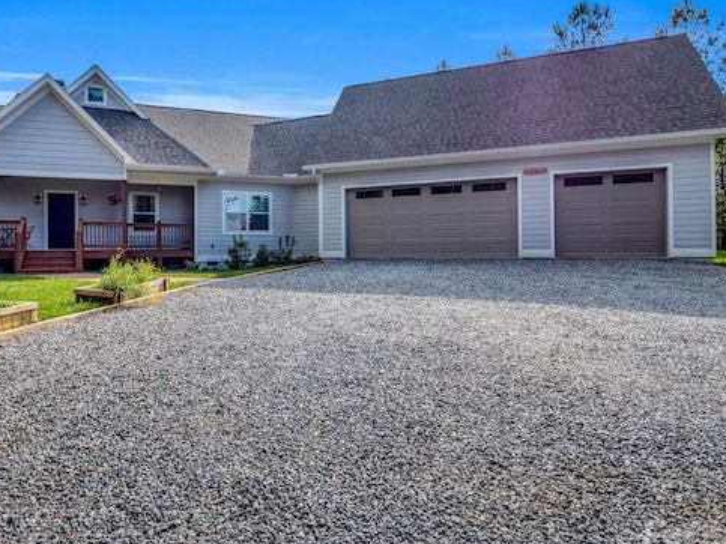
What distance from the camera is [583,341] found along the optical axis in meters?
6.08

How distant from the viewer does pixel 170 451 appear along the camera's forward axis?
3461 mm

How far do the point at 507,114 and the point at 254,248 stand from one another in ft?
29.1

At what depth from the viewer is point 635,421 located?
157 inches

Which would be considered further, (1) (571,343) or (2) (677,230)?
(2) (677,230)

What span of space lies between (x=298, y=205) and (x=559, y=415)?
15178 mm

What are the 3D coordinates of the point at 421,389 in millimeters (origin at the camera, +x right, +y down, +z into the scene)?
(474, 972, 4541)

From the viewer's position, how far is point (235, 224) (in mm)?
17446

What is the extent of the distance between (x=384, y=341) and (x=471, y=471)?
2761 millimetres

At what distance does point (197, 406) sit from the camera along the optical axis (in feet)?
13.7

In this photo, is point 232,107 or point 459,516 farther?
point 232,107

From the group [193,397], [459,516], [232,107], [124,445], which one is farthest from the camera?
[232,107]

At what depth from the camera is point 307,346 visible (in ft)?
19.1

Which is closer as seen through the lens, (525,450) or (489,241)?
(525,450)

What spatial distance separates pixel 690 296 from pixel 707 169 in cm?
558

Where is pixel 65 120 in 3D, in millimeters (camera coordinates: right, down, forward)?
(-8138, -4131, 13841)

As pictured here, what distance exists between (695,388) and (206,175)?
14.6 metres

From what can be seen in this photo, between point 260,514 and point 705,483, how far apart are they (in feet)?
8.16

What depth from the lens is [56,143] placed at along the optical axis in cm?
1375

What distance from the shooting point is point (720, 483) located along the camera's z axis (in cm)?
324

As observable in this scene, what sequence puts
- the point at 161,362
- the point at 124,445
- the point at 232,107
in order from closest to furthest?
1. the point at 124,445
2. the point at 161,362
3. the point at 232,107

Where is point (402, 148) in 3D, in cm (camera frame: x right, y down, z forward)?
(113, -371, 1593)

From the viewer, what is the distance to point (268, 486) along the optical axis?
308 cm
